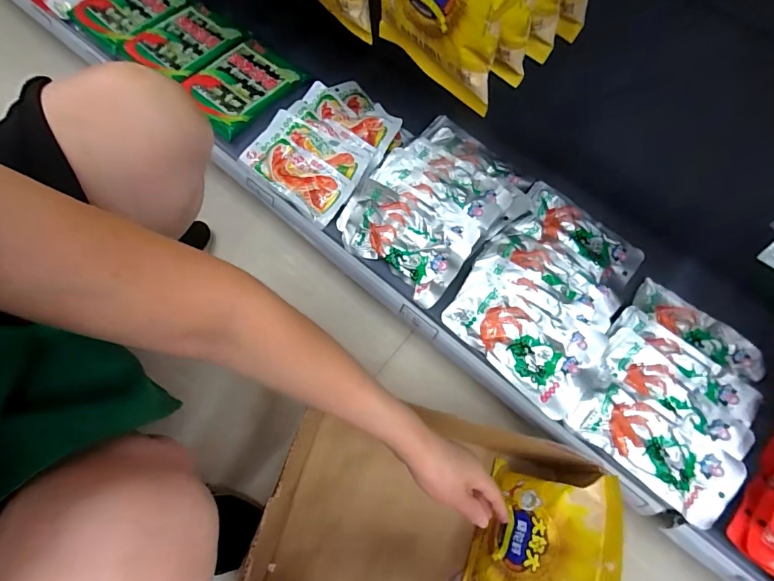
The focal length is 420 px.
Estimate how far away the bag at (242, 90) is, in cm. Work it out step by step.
Edge pixels: (213, 129), (290, 64)
Actual size: about 16.8 cm
Apparent size = sqrt((290 - 213)^2 + (129 - 64)^2) = 101 px
Distance from the camera = focal length * actual size / apparent size = 420 * 16.8 / 101 = 69.9 cm
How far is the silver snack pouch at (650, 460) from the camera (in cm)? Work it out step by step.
Edge pixels: (588, 392), (729, 502)
Actual size: about 21.0 cm
Apparent size = sqrt((729 - 588)^2 + (502 - 392)^2) = 179 px
Distance from the camera = focal length * actual size / apparent size = 420 * 21.0 / 179 = 49.3 cm
